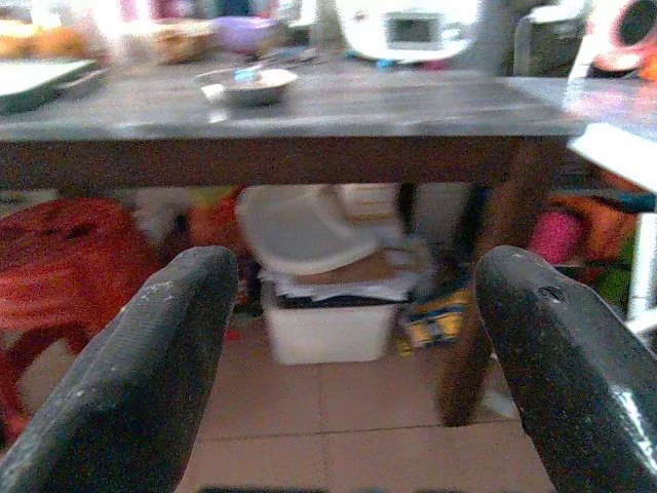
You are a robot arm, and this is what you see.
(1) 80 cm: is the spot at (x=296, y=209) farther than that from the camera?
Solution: yes
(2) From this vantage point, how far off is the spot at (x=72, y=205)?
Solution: ~83.4 cm
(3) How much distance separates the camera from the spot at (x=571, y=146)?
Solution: ~55.0 cm
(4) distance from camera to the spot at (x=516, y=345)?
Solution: ~8.0 cm
